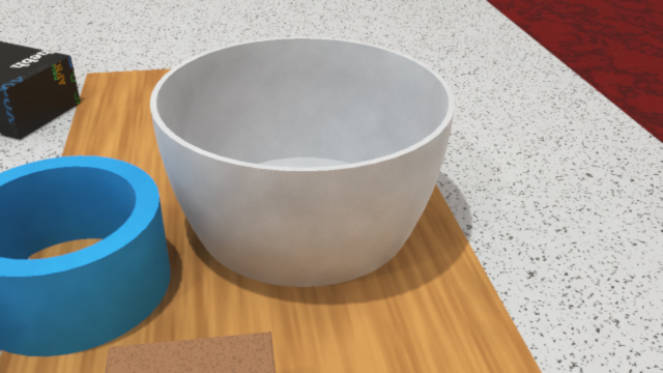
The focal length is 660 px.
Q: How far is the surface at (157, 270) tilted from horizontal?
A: Roughly 90 deg
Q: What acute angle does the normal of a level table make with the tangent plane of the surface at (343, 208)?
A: Roughly 6 deg
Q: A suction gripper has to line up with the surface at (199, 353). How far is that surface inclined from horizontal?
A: Roughly 0 deg
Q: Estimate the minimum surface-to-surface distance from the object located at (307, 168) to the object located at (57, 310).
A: Roughly 0.7 cm
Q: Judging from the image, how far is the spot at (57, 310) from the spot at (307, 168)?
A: Roughly 12.5 cm
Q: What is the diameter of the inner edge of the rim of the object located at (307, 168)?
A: Roughly 15.3 cm
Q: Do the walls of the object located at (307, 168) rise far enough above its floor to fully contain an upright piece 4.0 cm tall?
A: Yes
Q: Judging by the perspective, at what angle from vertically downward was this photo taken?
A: Roughly 56 deg
